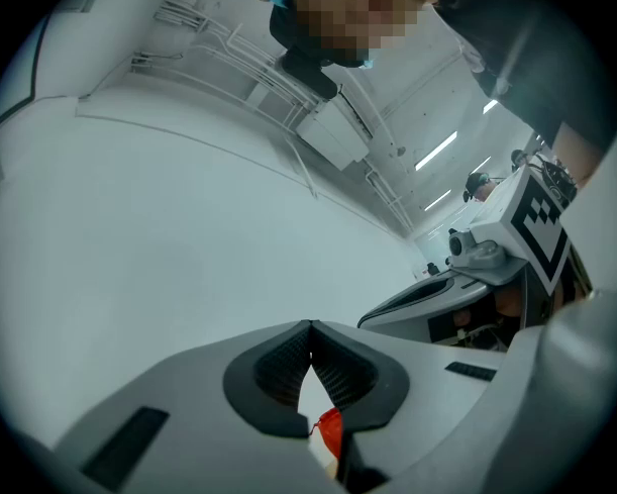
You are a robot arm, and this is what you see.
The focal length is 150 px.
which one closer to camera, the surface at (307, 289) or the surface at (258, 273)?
The surface at (258, 273)
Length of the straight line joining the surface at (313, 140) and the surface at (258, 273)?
Approximately 1689 mm
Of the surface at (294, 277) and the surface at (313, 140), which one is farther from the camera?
The surface at (313, 140)
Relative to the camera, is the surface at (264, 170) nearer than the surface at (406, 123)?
Yes
